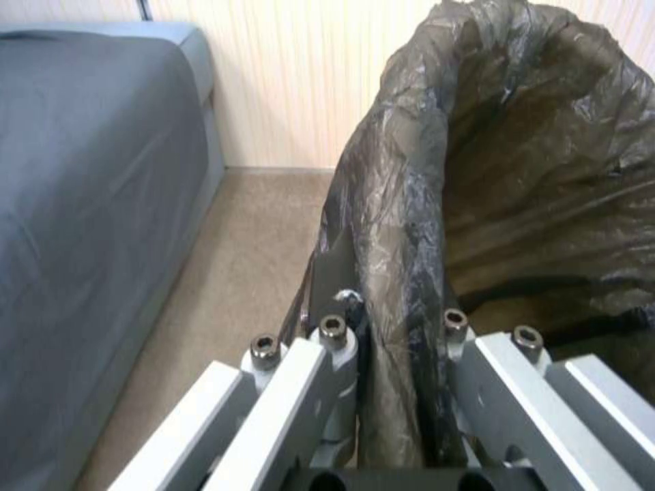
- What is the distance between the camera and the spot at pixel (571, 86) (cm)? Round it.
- Approximately 18 centimetres.
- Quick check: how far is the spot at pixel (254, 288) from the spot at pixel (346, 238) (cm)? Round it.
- Approximately 54 centimetres.
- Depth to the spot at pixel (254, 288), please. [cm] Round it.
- Approximately 65 centimetres.
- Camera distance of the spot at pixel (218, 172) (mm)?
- Approximately 838 millimetres.
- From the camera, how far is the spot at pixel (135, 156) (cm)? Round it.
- Approximately 48 centimetres.
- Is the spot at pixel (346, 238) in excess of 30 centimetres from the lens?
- No.
